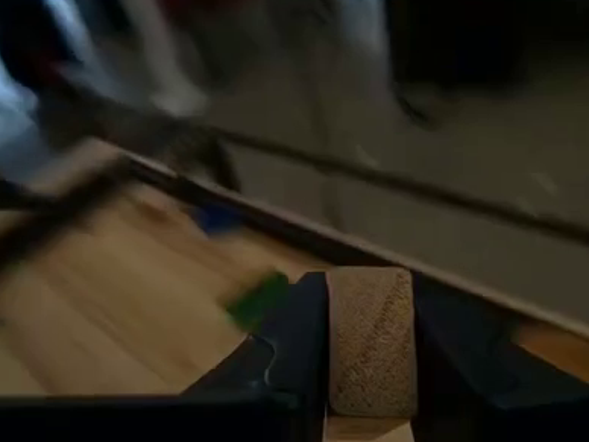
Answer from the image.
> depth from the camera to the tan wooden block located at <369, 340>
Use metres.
0.09 metres.
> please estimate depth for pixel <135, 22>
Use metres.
2.84 metres.
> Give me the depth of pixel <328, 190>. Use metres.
2.03 metres.
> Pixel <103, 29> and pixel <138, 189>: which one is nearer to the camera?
Pixel <138, 189>.
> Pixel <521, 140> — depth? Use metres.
1.96 metres.
